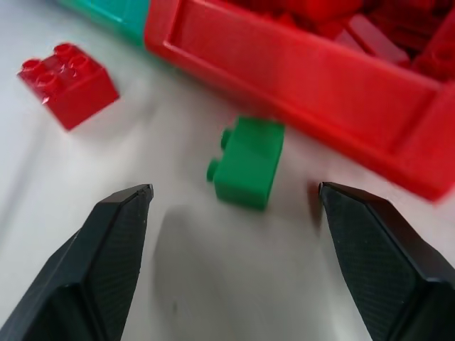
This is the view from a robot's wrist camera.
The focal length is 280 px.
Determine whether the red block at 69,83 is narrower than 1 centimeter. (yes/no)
No
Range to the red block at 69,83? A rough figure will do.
Approximately 5 inches
